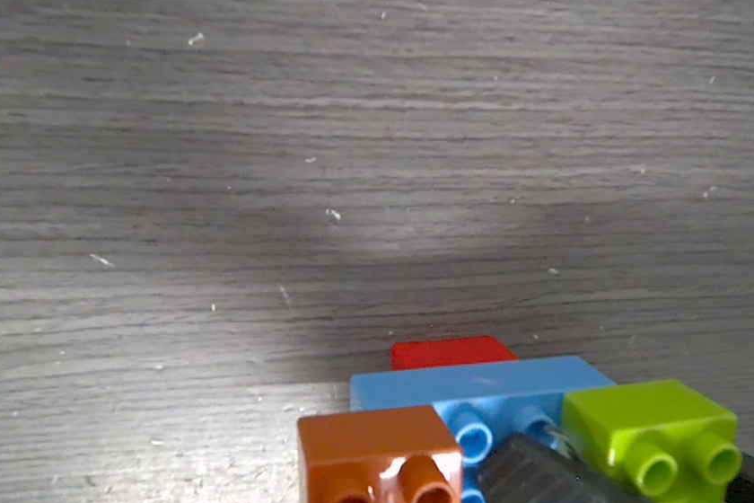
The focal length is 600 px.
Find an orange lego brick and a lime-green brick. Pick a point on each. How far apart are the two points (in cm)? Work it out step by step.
Orange lego brick: pixel (381, 461), depth ≈ 11.4 cm
Lime-green brick: pixel (651, 435), depth ≈ 12.9 cm
Gap in the image plane ≈ 5.8 cm
Depth gap = 12.9 - 11.4 = 1.5 cm
Total distance = √(gap in the image plane² + depth gap²) = √(5.8² + 1.5²) = 6.0 cm
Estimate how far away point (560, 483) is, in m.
0.125
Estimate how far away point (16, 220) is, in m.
0.148
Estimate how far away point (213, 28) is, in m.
0.148
